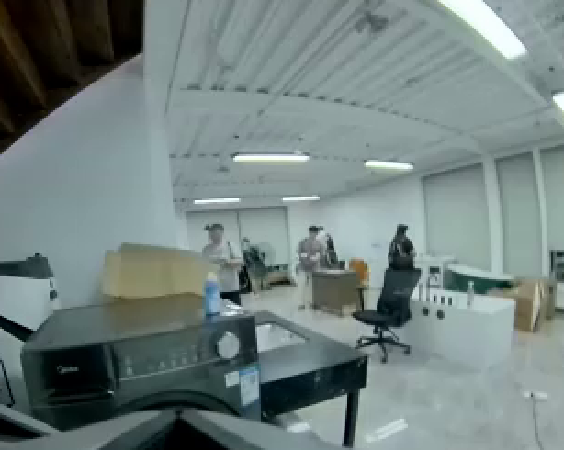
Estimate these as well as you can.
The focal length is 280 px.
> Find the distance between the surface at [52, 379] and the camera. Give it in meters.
0.37 metres
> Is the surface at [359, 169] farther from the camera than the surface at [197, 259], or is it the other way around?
The surface at [359, 169]
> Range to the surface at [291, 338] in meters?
1.33 metres
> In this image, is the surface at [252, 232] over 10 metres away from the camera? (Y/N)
N
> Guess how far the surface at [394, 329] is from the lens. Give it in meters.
3.35 metres
